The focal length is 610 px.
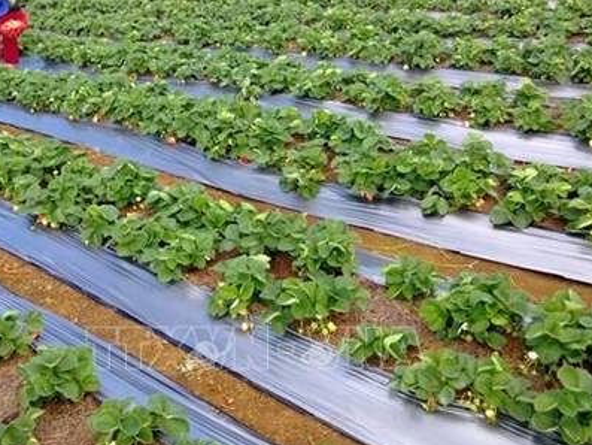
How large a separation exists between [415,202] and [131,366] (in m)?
2.29

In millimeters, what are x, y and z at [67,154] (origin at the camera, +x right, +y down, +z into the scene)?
(-1908, -567, 4986)

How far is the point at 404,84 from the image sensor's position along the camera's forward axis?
607 cm

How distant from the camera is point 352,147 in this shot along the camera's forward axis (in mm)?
4920

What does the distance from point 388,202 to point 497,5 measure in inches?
213

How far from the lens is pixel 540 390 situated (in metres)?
2.91

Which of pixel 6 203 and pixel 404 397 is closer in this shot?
pixel 404 397

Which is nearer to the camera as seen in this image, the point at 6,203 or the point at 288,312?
the point at 288,312

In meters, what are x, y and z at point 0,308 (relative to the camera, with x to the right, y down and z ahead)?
(-1.86, 0.54, 3.74)

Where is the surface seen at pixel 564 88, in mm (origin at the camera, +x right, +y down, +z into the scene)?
(2597, -1298, 6089)

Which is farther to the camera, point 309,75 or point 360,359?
point 309,75

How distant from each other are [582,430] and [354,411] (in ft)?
3.10

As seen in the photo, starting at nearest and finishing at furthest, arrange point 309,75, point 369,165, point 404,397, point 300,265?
point 404,397, point 300,265, point 369,165, point 309,75

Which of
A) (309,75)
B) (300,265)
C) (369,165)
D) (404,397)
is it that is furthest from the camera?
(309,75)

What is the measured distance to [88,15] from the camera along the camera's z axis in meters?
10.3

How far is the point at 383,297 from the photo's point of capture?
3565 millimetres

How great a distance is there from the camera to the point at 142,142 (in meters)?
5.70

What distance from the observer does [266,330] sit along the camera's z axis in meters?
3.34

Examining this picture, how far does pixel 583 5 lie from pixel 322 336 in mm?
6925

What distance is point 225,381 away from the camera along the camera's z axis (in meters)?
3.15

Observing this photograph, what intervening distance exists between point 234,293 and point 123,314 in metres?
0.79

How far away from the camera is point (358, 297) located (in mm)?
3362

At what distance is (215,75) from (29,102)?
6.83ft
